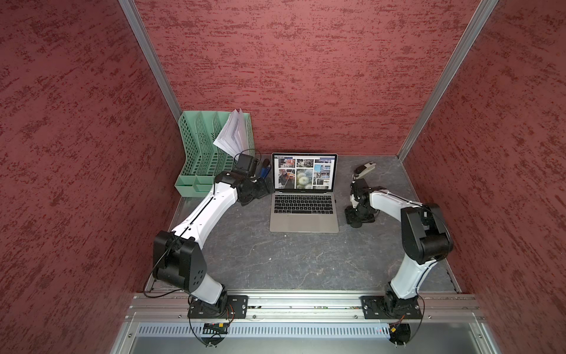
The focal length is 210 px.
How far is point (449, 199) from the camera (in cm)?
89.6
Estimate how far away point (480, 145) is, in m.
0.755
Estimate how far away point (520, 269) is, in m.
0.625
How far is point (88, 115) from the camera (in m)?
0.595
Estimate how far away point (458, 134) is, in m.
0.859
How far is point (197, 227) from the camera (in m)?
0.467
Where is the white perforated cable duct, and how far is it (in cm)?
(313, 329), 71.9 cm
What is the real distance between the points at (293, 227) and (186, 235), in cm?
56.2
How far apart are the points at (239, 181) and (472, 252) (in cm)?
88.0
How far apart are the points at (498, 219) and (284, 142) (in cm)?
92.9
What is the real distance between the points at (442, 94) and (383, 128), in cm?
27.7
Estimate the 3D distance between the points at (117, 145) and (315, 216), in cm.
78.9
